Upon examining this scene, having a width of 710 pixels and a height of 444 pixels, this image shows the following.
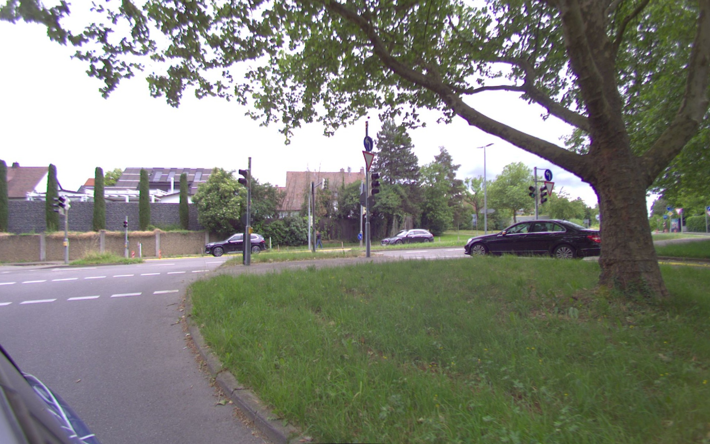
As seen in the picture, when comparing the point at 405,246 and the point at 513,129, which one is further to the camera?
the point at 405,246

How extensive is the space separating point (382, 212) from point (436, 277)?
31.8 meters

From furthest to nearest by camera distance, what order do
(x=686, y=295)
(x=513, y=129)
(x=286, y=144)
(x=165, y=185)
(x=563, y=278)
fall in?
(x=165, y=185) > (x=286, y=144) > (x=563, y=278) > (x=513, y=129) > (x=686, y=295)

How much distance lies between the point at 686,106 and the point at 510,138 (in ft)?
8.04

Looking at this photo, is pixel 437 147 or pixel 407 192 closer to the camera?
pixel 407 192

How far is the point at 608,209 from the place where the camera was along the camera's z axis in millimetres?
5543

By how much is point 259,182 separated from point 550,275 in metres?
32.3

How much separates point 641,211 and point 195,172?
64.1 metres

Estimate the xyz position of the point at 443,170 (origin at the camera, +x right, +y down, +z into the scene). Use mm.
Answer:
(15387, -7918, 60071)

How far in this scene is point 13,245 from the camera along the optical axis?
28813 mm

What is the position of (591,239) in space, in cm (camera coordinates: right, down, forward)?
(733, 54, 1119)

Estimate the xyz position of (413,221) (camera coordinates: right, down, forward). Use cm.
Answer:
(837, 7, 4799)

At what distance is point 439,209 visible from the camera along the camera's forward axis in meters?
56.7

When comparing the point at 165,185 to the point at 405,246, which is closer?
the point at 405,246

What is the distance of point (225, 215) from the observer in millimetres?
32941

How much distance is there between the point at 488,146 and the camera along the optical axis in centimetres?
3122

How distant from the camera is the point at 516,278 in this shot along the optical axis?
275 inches

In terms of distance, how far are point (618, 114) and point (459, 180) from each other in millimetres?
59704

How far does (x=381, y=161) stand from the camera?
44933mm

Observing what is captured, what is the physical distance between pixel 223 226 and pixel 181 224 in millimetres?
4424

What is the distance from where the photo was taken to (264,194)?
3665cm

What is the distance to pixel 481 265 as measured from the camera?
9011 mm

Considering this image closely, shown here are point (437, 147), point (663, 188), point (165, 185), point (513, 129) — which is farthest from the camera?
point (437, 147)
